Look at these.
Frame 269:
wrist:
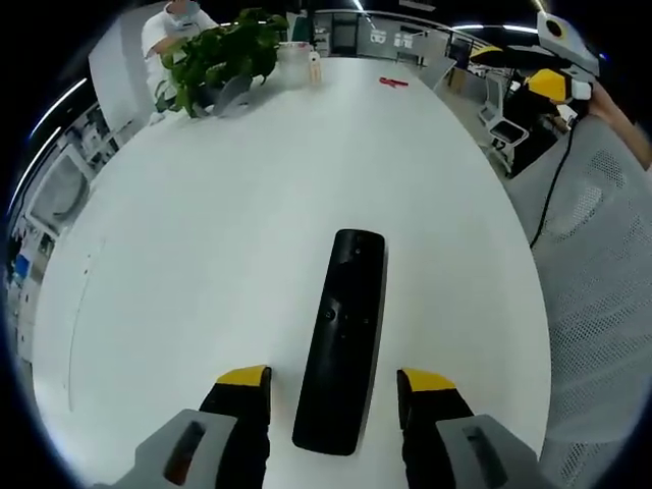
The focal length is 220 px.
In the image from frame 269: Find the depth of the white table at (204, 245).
About 0.174 m from the camera.

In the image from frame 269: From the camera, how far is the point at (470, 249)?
Roughly 0.172 m from the viewpoint.

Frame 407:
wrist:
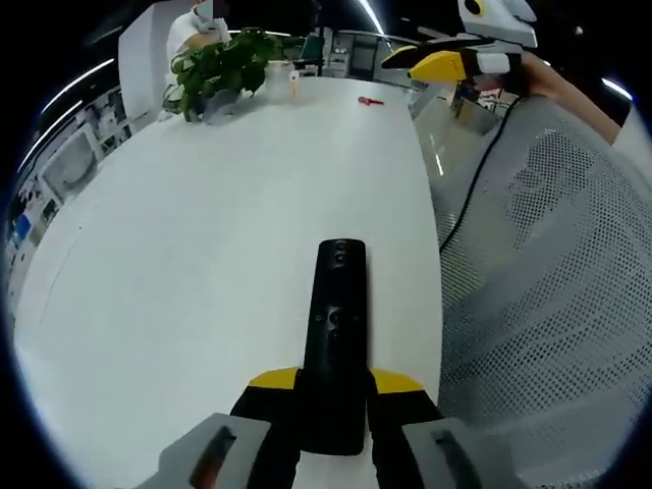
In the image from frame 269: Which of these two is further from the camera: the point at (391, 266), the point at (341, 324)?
The point at (391, 266).

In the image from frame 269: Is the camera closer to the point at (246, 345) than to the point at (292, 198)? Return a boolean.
true

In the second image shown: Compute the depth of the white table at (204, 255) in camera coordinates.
0.173 m from the camera.

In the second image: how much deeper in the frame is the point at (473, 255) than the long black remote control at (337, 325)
It's 0.059 m farther away.

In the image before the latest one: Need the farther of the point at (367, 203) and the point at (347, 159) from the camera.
The point at (347, 159), by depth.

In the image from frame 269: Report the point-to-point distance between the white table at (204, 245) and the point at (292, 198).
Around 0.097 m, point to point.

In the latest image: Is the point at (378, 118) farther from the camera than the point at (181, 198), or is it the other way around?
The point at (378, 118), by depth.

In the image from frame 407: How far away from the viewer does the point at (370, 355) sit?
The camera is 0.137 m from the point at (370, 355).

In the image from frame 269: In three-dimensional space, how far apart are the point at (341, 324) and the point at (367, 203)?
Looks like 0.118 m.

